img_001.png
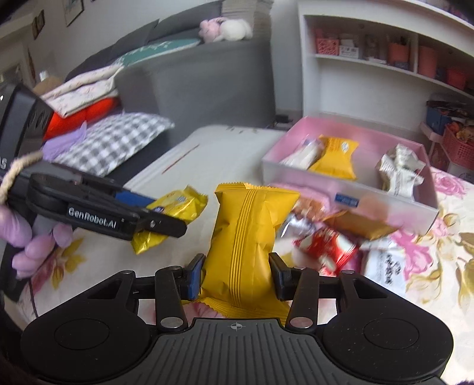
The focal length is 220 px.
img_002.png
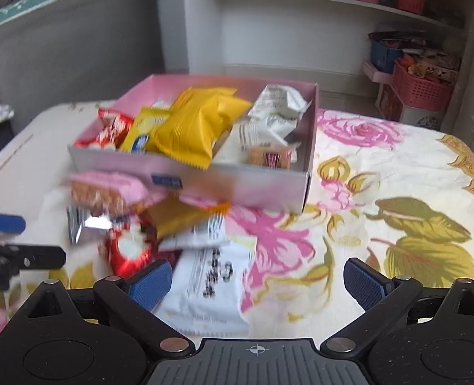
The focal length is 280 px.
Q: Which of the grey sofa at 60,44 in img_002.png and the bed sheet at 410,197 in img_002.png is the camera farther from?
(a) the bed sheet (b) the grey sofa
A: (b)
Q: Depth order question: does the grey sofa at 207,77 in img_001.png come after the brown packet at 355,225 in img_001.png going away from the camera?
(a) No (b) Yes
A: (b)
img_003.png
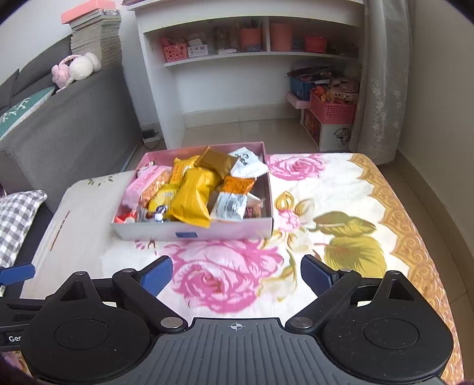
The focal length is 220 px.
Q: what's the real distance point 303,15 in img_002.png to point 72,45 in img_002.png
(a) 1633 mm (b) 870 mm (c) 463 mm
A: (b)
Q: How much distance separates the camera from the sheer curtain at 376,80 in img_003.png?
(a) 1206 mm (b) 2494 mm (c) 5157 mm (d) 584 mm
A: (d)
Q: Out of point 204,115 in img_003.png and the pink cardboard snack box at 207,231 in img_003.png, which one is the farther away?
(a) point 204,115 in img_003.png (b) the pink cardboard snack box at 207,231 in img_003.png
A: (a)
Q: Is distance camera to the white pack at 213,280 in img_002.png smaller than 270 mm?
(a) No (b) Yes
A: (b)
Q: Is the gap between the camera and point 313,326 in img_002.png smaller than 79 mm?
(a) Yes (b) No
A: (b)
